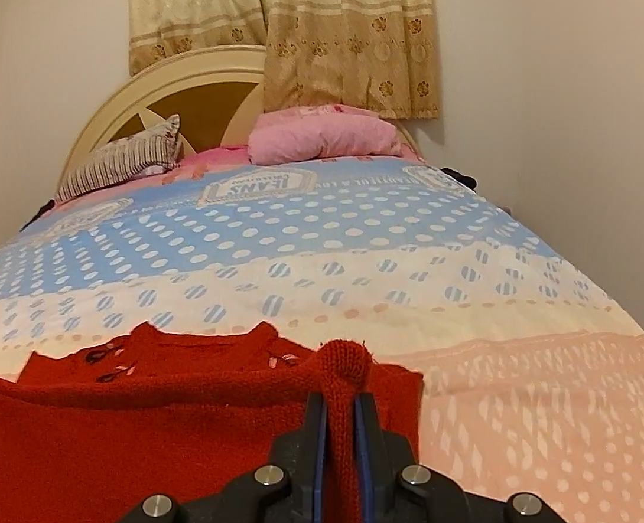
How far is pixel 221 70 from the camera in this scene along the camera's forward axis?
1575 mm

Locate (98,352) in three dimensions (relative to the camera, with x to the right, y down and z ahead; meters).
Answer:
(-0.274, 0.101, 0.376)

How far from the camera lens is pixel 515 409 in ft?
0.856

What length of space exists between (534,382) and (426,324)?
0.442ft

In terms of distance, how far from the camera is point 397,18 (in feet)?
4.881

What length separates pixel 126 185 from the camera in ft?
4.552

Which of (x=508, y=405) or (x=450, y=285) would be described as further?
(x=450, y=285)

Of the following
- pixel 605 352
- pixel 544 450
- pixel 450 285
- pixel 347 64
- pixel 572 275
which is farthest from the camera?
pixel 347 64

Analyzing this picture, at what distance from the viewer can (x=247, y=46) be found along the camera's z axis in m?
1.541

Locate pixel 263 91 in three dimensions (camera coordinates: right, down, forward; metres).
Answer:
(-0.288, -0.836, 1.638)

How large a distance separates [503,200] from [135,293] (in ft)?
6.623

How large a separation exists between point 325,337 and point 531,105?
6.221 ft

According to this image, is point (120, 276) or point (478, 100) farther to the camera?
point (478, 100)

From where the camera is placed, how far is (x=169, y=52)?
5.043 feet

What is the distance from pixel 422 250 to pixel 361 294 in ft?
0.538

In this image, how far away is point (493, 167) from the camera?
6.150ft

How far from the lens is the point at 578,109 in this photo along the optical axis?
123.5 cm
